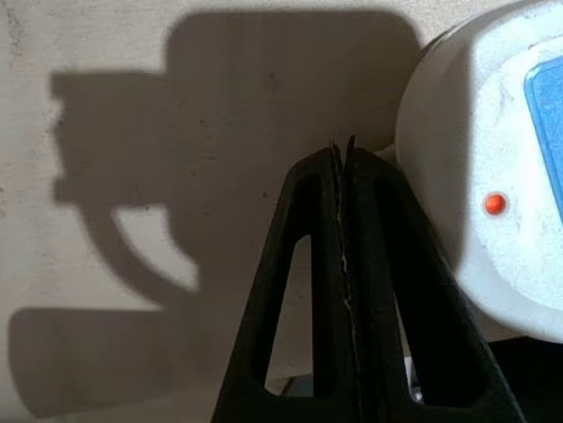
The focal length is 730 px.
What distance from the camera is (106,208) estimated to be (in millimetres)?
135

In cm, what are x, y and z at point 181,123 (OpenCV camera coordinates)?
(-1.8, -1.6, 13.2)

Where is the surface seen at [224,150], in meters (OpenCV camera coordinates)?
(-0.011, -0.011, 0.132)

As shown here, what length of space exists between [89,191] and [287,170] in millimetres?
37

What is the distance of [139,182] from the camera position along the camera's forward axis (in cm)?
13.4

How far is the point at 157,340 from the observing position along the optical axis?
141mm

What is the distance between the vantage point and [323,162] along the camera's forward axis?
121 mm

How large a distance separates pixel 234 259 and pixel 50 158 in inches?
1.52

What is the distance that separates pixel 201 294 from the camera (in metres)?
0.138

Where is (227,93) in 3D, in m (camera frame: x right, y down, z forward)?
(-0.010, -0.021, 0.130)

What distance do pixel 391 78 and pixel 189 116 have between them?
0.037 m

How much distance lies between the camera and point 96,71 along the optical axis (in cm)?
13.1

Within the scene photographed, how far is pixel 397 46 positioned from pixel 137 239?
0.192ft

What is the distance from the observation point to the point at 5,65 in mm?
131

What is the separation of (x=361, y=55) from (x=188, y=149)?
0.035 m

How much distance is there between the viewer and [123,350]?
14.2 centimetres

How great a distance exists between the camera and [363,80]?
0.423 ft
